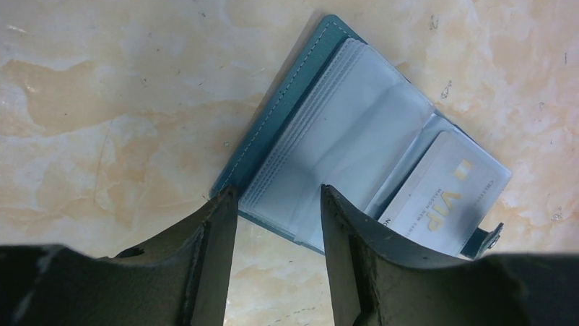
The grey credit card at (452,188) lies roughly 10.5 centimeters from the fingertips.
